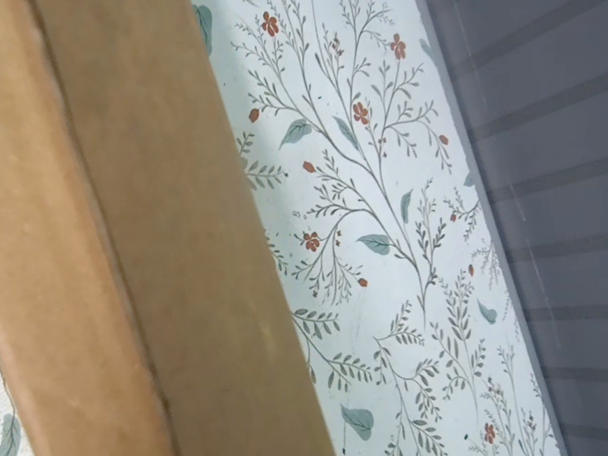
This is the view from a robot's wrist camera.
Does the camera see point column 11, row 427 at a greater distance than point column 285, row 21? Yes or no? no
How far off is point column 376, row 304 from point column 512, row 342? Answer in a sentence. It's about 0.165 m.
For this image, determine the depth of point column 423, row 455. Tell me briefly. Looks like 0.351 m.
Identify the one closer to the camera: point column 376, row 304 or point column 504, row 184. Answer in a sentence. Point column 376, row 304 is the nearer one.
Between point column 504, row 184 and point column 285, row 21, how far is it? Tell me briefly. ~0.258 m
